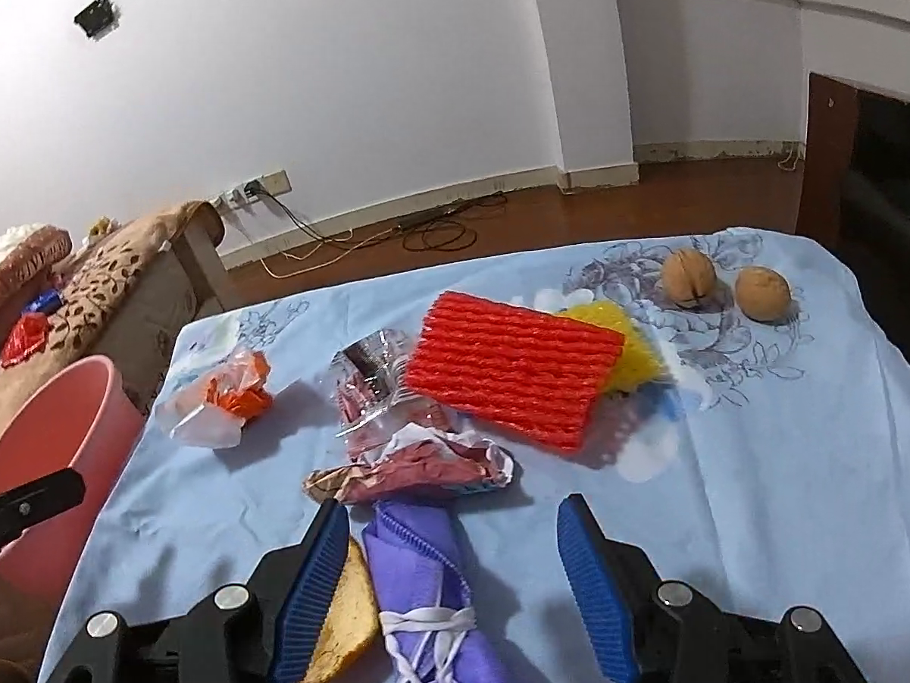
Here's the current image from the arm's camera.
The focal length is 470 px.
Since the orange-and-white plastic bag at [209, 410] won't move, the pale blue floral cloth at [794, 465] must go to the left in the image to meet it.
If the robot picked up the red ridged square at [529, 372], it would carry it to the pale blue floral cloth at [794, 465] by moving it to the right in the frame.
